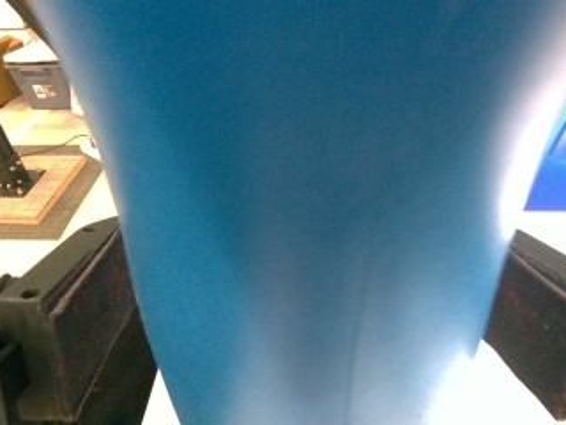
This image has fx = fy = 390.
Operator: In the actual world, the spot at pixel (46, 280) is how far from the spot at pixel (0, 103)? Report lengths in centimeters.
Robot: 273 centimetres.
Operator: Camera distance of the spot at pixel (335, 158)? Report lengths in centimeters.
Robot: 4 centimetres.
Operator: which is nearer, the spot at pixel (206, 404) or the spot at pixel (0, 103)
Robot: The spot at pixel (206, 404).
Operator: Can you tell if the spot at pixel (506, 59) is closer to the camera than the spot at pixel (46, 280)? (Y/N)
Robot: Y.
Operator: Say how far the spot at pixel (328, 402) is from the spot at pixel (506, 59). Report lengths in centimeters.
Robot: 6 centimetres.
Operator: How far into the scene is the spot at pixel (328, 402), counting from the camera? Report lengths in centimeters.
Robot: 7 centimetres.
